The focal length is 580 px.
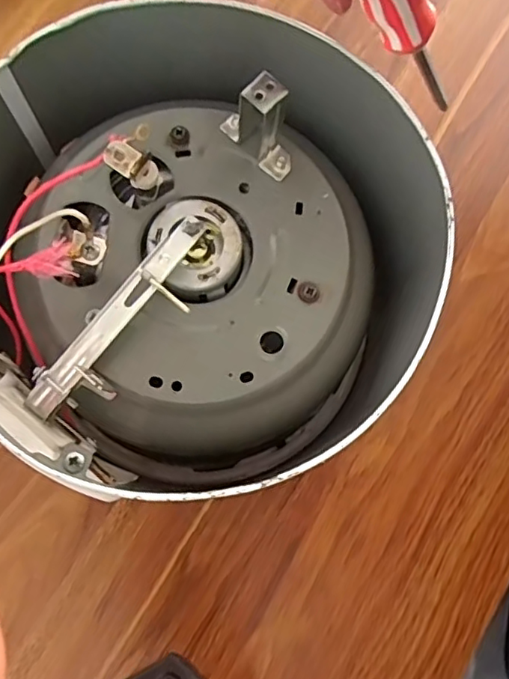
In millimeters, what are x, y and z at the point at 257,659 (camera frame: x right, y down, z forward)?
(1, 184, 327)

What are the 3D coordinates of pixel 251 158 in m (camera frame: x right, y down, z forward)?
(-0.001, -0.081, 0.261)

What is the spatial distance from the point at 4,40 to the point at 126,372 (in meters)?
0.334

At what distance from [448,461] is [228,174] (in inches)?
8.70

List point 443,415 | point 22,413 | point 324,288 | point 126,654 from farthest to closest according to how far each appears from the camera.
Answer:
point 443,415 → point 126,654 → point 324,288 → point 22,413

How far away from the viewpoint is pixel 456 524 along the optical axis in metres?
0.348

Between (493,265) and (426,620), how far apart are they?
0.229m

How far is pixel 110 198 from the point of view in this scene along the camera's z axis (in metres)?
0.253

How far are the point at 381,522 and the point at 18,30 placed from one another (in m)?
0.435

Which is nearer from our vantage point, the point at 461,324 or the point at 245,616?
the point at 245,616

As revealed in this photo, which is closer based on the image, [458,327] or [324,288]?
[324,288]

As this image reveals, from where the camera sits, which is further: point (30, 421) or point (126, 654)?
point (126, 654)

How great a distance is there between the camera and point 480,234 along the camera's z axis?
0.398 metres

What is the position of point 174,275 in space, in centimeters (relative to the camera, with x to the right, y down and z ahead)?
(-3.3, -2.7, 24.2)

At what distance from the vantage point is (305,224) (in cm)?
25.7

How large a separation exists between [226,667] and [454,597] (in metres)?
0.139

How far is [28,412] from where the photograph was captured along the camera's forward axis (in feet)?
0.750

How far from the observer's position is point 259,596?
339 mm

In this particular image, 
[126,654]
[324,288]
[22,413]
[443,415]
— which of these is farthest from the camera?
[443,415]

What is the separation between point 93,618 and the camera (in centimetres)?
33.3

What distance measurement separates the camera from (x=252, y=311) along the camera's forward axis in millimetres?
246

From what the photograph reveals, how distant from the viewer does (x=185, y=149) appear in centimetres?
26.1

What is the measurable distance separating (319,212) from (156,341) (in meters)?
0.092
